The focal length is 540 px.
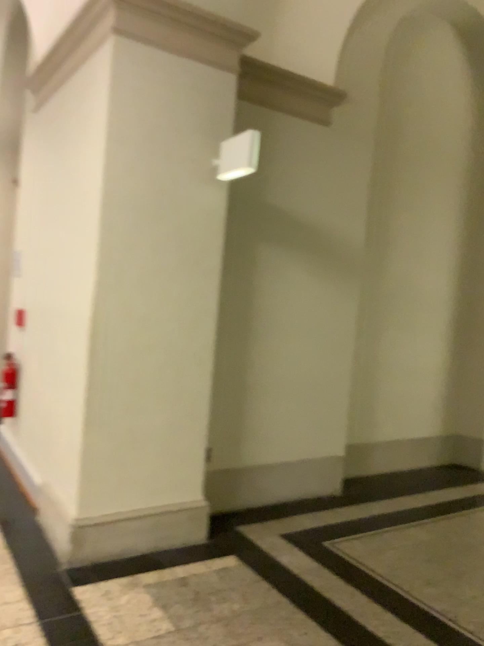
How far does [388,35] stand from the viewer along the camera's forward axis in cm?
439

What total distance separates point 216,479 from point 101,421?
116 cm

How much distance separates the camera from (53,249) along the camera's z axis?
358cm

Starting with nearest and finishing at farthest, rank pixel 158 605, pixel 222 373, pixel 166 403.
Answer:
pixel 158 605, pixel 166 403, pixel 222 373

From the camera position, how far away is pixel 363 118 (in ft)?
13.9

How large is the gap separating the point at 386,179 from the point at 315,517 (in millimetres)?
2933

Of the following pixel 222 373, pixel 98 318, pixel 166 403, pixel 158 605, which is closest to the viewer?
pixel 158 605

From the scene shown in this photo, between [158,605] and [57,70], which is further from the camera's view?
[57,70]

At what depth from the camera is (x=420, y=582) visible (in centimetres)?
298

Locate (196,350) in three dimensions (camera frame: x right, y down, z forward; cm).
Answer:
(-28, 18, 323)

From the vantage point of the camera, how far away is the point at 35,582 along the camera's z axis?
2.66 meters

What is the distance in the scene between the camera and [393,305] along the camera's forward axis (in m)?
4.95

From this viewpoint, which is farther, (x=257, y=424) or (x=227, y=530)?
(x=257, y=424)

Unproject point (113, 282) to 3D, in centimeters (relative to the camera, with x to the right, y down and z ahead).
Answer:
(-70, -21, 292)

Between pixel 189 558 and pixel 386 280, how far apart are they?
295 centimetres

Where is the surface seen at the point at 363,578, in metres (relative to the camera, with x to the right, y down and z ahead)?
(0.66, 1.41, 2.98)

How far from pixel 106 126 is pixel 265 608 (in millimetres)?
2545

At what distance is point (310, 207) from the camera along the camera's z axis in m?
4.00

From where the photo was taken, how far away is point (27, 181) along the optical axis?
4.31 m

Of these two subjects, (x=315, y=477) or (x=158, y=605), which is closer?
(x=158, y=605)

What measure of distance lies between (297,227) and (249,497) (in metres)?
1.98

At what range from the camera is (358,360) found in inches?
187

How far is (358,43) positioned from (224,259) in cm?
204
